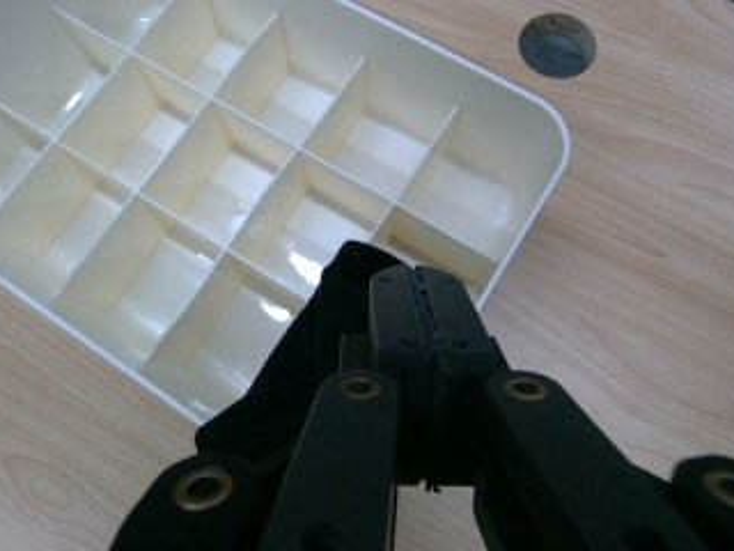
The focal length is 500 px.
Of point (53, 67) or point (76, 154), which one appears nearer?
point (76, 154)

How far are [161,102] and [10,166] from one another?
101mm

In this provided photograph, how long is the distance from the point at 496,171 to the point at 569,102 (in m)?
0.076

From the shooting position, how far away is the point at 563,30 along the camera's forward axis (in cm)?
32.4

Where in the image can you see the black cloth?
(285, 379)

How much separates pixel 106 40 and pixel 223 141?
83 millimetres

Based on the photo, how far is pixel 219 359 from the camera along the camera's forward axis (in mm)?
275

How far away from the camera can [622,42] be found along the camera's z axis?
31.9cm

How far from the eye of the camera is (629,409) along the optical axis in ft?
0.863

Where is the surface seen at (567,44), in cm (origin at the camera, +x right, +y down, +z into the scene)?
(13.0, -15.0, 32.1)

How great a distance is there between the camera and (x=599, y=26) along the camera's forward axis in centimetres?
32.2

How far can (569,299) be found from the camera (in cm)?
27.9

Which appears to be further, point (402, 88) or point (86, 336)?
point (402, 88)

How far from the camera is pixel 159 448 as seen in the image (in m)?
0.268

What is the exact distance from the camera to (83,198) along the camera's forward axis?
29.9 cm

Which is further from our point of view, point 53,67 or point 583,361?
point 53,67

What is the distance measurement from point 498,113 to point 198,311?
177 mm

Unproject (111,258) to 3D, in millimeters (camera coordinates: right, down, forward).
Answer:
(-134, -9, 261)
